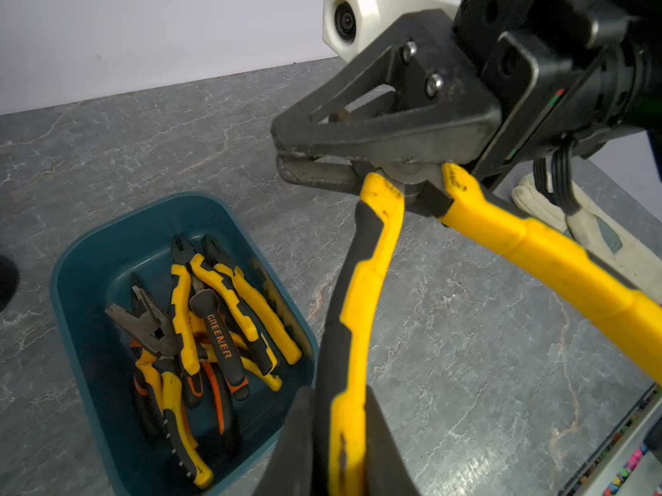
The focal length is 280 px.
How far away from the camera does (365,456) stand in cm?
6.5

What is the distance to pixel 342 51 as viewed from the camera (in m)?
0.16

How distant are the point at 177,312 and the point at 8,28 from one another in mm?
447

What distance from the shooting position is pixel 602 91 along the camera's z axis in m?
0.11

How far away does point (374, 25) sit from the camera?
145mm

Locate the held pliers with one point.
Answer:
[356,308]

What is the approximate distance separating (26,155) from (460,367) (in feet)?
2.01

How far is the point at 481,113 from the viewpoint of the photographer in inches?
3.56

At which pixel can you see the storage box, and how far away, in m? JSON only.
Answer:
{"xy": [75, 300], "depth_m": 0.248}

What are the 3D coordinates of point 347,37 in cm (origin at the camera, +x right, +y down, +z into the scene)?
(0.9, -11.0, 15.4)

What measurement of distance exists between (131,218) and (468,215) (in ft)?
1.01

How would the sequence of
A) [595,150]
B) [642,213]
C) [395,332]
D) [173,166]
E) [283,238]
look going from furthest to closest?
[642,213]
[173,166]
[283,238]
[395,332]
[595,150]

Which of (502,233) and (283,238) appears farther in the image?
(283,238)

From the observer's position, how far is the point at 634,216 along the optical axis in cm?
48.0

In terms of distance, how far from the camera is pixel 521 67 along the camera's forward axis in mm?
84

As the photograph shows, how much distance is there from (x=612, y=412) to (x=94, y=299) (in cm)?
56.8

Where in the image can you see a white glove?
(596,244)

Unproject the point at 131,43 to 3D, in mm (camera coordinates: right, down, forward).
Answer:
(-313, -300, 428)

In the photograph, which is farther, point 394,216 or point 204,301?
point 204,301

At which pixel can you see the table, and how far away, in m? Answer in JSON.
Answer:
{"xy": [464, 352], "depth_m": 0.329}

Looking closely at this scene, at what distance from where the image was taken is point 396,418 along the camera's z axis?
28.7 centimetres
